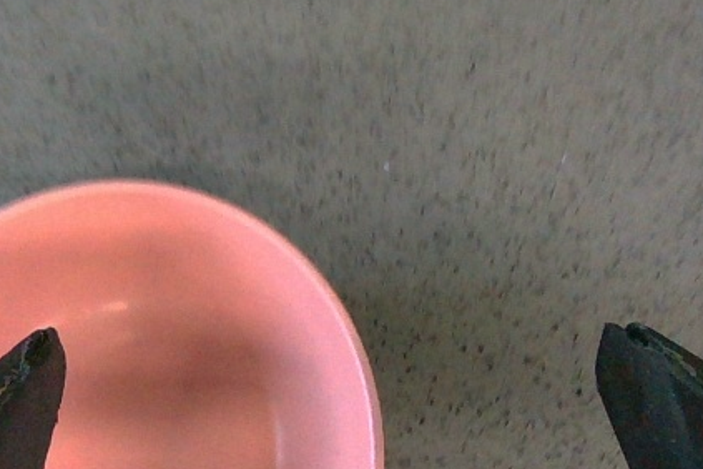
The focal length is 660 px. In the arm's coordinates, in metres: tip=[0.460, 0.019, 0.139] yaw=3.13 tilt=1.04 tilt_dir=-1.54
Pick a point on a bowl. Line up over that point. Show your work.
Bowl: pixel (140, 286)
Spot straight below the gripper: (305, 447)
Error right in the image ~ -0.050 m
Error up in the image ~ 0.044 m
Image right, in the arm's axes = (cos(yaw), sin(yaw)) = (cos(3.13), sin(3.13)) = (-1.000, 0.012)
Image up, in the arm's axes = (-sin(yaw), cos(yaw)) = (-0.012, -1.000)
Move = error right * image right + error up * image up = -0.050 * (-1.000, 0.012) + 0.044 * (-0.012, -1.000) = (0.049, -0.045) m
Goal = tip + move = (0.460, 0.019) + (0.049, -0.045) = (0.509, -0.026) m
Length of the move = sqrt(0.049**2 + (-0.045)**2) = 0.067 m
Lined up before the move (within 0.02 m)? 0.067 >= 0.02, so no
